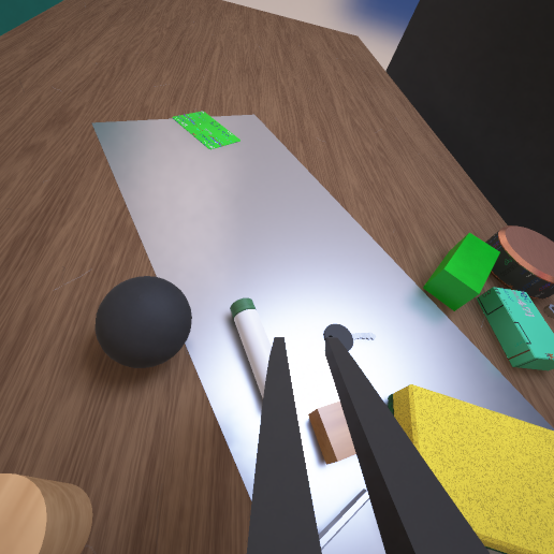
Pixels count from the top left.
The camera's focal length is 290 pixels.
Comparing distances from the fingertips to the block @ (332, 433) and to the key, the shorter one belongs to the block.
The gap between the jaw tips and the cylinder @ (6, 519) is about 128 mm.
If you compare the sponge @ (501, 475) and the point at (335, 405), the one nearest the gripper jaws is the point at (335, 405).
